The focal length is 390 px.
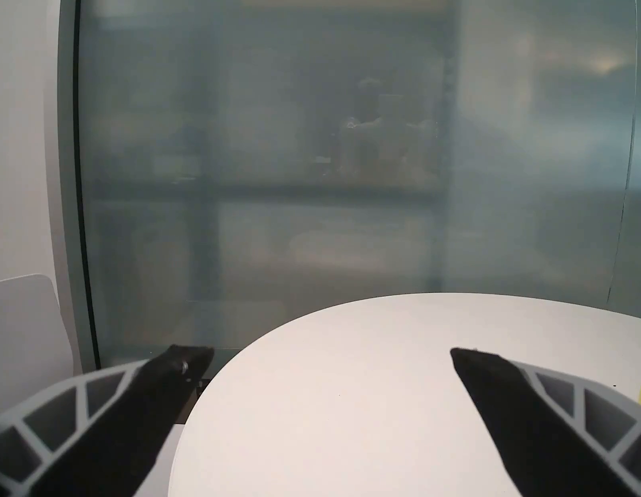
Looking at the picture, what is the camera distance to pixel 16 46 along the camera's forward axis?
30.27 inches

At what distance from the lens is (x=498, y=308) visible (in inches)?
29.61

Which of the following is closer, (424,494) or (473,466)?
(424,494)

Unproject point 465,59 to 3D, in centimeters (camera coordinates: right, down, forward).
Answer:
(31.9, -42.0, 82.1)

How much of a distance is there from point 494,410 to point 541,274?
3.205 feet

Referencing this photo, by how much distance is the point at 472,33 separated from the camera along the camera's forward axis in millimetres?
807

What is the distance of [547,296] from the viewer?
929mm

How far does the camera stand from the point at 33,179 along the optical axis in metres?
0.83

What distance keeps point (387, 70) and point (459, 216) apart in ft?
1.22

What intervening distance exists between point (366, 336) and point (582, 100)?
75.1cm

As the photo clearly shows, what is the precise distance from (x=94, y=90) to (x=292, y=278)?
64.8 cm

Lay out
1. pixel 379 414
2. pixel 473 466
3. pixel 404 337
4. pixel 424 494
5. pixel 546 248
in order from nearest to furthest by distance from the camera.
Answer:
pixel 424 494 → pixel 473 466 → pixel 379 414 → pixel 404 337 → pixel 546 248

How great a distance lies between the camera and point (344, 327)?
654mm

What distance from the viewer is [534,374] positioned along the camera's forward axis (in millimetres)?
81

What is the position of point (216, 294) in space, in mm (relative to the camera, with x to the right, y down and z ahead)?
(-261, 113, 970)

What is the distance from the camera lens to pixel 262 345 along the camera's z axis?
57.9 centimetres

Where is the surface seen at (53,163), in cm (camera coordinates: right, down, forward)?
(-60.8, -19.4, 82.8)

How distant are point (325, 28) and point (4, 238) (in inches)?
35.80

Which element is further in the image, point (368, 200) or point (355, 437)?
point (368, 200)

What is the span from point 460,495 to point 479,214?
707 millimetres

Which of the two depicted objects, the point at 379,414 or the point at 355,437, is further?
the point at 379,414

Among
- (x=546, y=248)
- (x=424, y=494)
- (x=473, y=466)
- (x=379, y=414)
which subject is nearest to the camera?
(x=424, y=494)

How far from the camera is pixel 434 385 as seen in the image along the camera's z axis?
48.1cm
